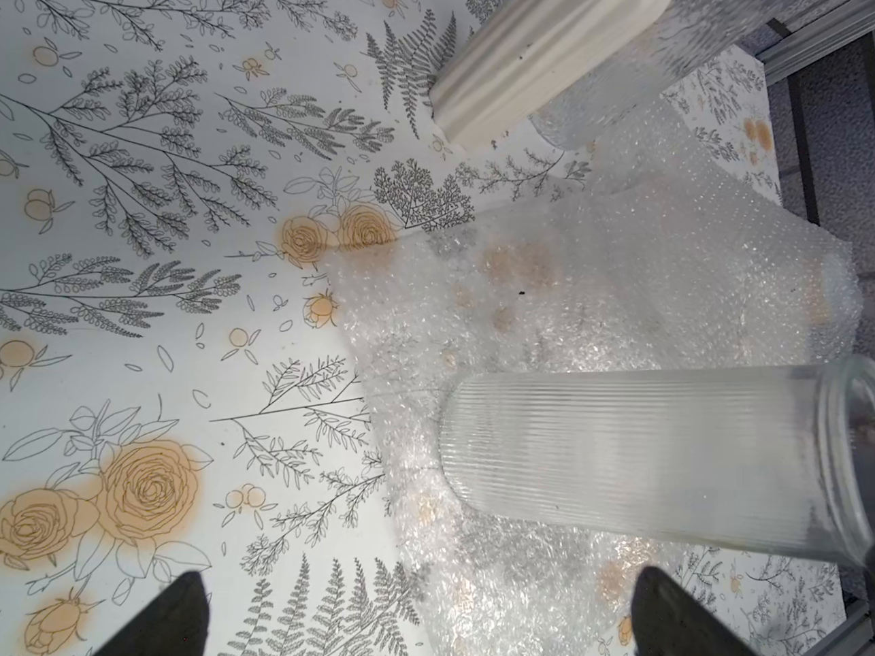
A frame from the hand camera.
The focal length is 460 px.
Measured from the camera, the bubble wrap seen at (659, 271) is 44.3 centimeters away.
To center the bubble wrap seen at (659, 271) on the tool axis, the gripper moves 23.7 centimeters to the right and 6.5 centimeters down.
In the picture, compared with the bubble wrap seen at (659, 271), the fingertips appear lower.
